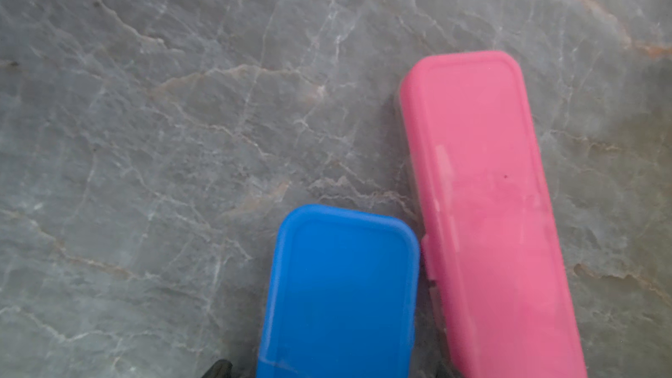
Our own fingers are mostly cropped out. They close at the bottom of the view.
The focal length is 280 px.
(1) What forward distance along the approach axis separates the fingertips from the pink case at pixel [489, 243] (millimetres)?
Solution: around 21 mm
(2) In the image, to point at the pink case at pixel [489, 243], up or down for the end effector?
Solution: up
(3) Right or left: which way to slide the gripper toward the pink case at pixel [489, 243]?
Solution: right
